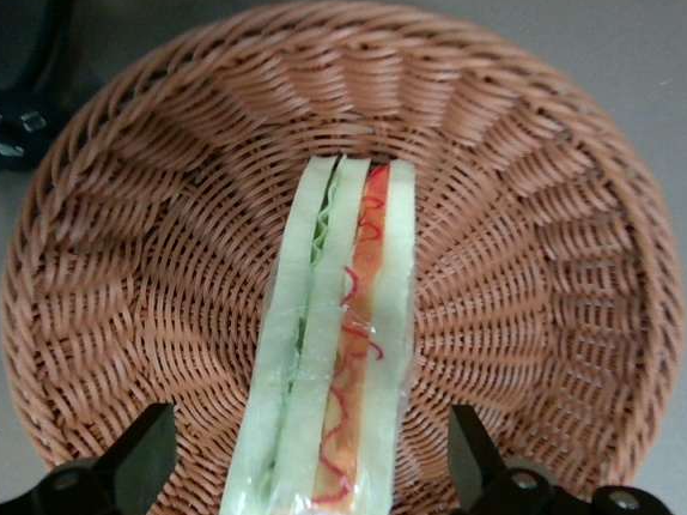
Input: Estimate depth: the point at (350, 243). Report lengths in mm.
Output: 178 mm from the camera.
Input: Do you have the basket in sight?
Output: Yes
Input: Compute the depth of the point at (571, 189) in camera coordinates. Report lengths in mm.
Output: It's about 196 mm away.
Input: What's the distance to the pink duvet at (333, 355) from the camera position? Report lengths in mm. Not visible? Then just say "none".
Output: none
Input: How far does the sandwich lie from the point of view of this shot? Report lengths in mm. Not visible? Then just say "none".
Output: The sandwich sits about 154 mm away.
